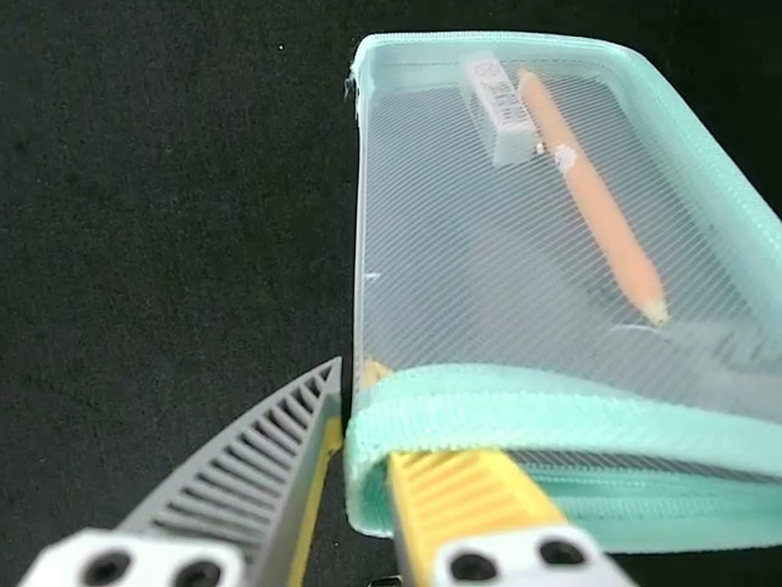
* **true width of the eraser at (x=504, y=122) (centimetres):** 1.9
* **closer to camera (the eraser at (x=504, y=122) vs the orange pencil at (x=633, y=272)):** orange pencil
